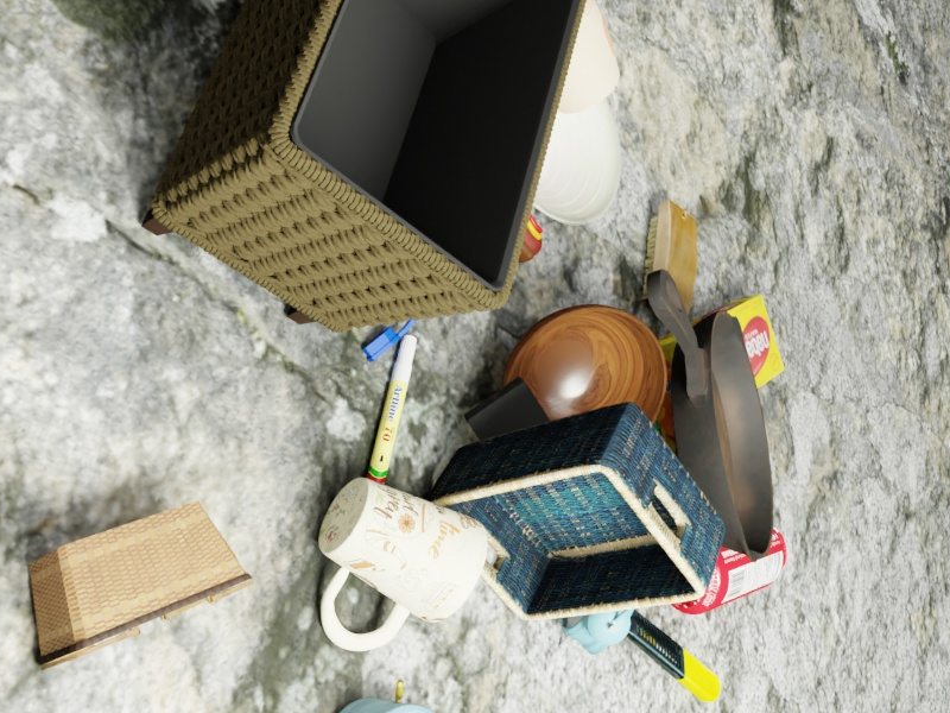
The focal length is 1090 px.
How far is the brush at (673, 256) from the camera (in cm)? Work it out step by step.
Edges: (665, 199), (688, 312)
Real size across the view ≈ 11.9 cm
Size in pixels = sqrt((688 - 665)^2 + (312 - 199)^2) = 115 px
Depth = focal length * real size / size in pixels = 1090 * 11.9 / 115 = 112.8 cm
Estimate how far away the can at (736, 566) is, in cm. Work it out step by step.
Edges: (673, 605), (787, 555)
Real size across the view ≈ 12.1 cm
Size in pixels = sqrt((787 - 673)^2 + (605 - 555)^2) = 124 px
Depth = focal length * real size / size in pixels = 1090 * 12.1 / 124 = 106.4 cm
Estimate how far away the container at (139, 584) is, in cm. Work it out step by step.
Edges: (36, 659), (251, 576)
Real size across the view ≈ 13.4 cm
Size in pixels = sqrt((251 - 36)^2 + (659 - 576)^2) = 230 px
Depth = focal length * real size / size in pixels = 1090 * 13.4 / 230 = 63.5 cm
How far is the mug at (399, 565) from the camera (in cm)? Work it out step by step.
Edges: (320, 550), (493, 550)
Real size across the view ≈ 12.3 cm
Size in pixels = 493 - 320 = 173 px
Depth = focal length * real size / size in pixels = 1090 * 12.3 / 173 = 77.5 cm
